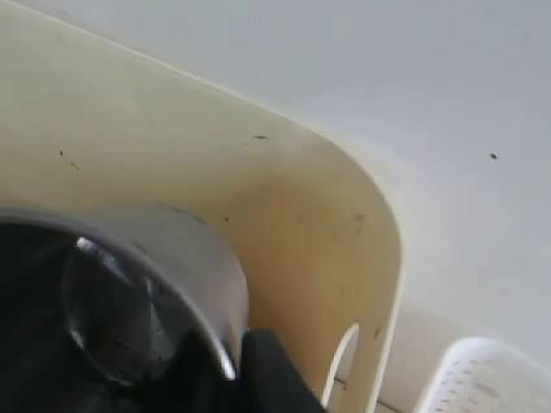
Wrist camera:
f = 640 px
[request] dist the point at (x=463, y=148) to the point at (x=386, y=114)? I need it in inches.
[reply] approximately 1 inch
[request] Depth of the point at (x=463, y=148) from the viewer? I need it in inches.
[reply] approximately 9 inches
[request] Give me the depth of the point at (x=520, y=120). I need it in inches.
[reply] approximately 8 inches
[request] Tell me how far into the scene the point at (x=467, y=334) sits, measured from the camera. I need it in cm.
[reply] approximately 27 centimetres
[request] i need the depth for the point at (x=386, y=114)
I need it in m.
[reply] approximately 0.22 metres
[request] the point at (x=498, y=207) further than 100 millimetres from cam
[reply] yes
